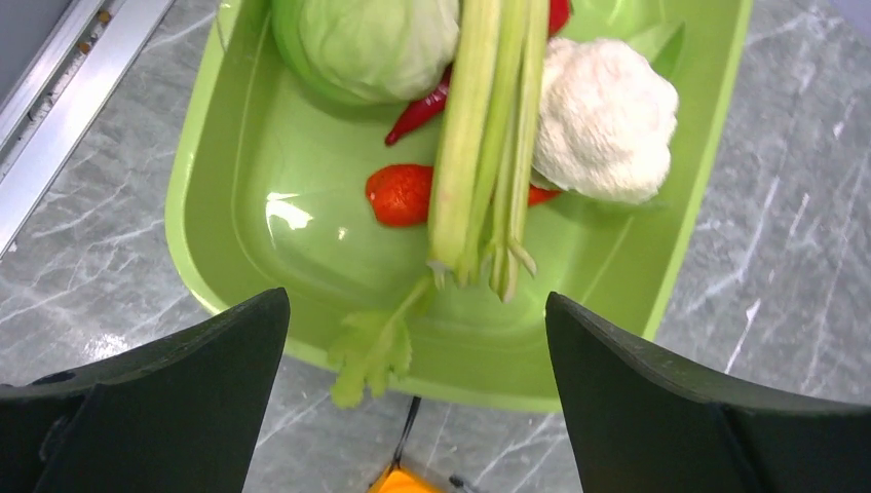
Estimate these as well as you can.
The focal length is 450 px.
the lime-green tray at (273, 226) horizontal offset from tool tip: Left by 9.6 cm.
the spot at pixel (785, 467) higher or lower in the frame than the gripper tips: Lower.
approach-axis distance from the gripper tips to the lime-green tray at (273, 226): 10.5 cm.
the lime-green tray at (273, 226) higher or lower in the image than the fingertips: Higher.
